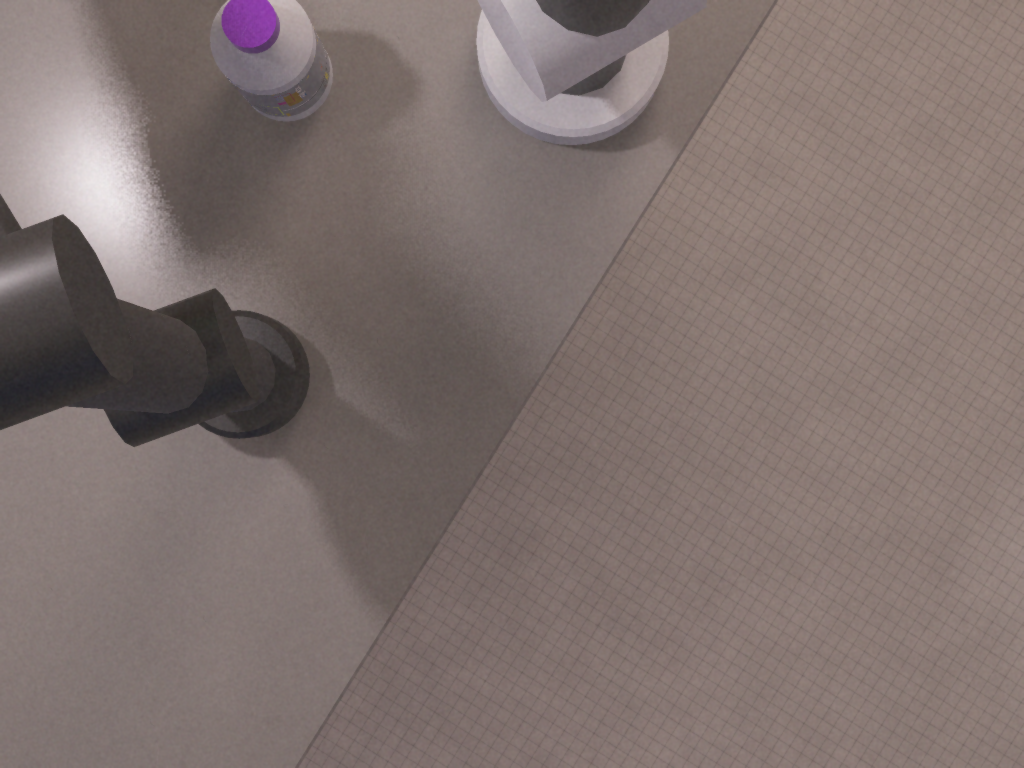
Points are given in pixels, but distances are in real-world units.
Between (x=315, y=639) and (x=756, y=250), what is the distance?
870mm

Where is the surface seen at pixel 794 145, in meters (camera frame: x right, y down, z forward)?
(0.322, -0.272, 1.588)

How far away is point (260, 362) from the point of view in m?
0.805

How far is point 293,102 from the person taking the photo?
842 mm

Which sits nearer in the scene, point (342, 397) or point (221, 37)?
point (221, 37)

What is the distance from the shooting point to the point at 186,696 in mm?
882

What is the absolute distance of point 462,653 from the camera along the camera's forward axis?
5.184ft

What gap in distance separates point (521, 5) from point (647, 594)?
99.9 cm

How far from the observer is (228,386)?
66.8 centimetres

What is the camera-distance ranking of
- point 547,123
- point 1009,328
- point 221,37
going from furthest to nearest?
point 1009,328 > point 547,123 > point 221,37

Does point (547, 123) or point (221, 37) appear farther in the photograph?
point (547, 123)

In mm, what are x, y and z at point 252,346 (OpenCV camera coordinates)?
(-150, -22, 807)

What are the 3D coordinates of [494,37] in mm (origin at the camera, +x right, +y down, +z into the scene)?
(-11, -212, 853)

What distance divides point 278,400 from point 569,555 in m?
0.783

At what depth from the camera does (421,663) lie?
1580 millimetres

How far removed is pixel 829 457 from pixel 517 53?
0.954 m

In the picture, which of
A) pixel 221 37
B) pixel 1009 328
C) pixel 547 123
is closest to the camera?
pixel 221 37

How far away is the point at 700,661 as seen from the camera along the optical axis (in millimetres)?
1580

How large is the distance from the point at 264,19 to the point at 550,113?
0.611 feet

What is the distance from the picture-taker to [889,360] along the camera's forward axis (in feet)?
5.199

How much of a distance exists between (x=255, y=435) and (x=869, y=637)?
955 mm

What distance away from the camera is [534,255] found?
88.6 centimetres
